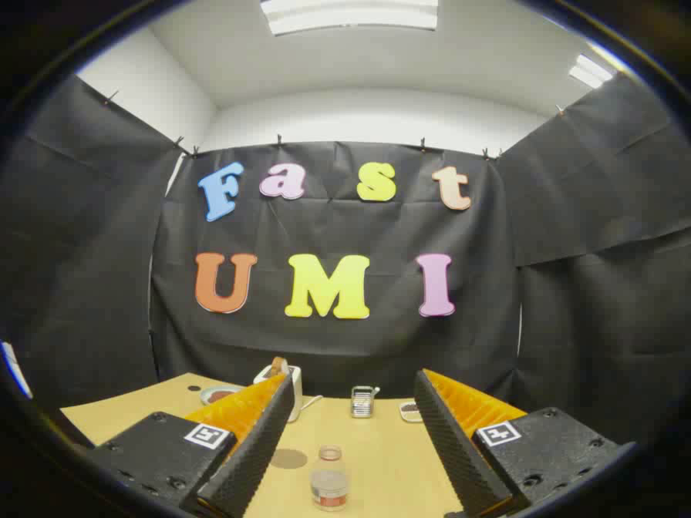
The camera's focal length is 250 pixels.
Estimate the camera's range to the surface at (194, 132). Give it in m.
Close to 2.164 meters.

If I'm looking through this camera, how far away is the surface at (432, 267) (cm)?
Roughly 103.7 centimeters from the viewpoint.

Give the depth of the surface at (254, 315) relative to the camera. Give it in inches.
Estimated at 40.3 inches.

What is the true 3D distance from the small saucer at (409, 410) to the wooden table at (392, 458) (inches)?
About 10.4 inches, straight-line.

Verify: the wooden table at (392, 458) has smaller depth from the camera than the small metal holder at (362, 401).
yes

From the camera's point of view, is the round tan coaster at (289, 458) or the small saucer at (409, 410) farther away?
The small saucer is the more distant one.

